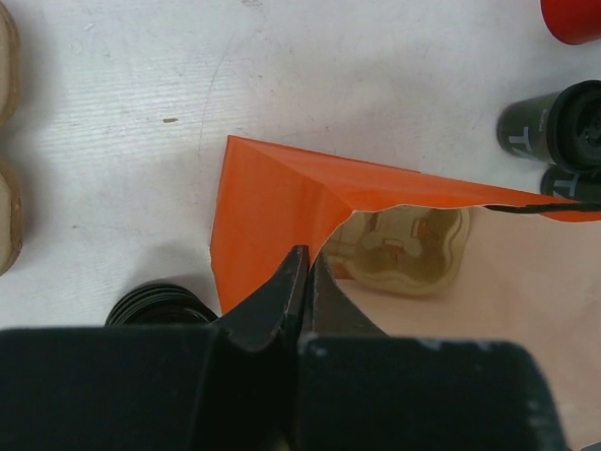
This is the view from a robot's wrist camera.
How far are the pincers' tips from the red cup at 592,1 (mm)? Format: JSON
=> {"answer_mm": 437}
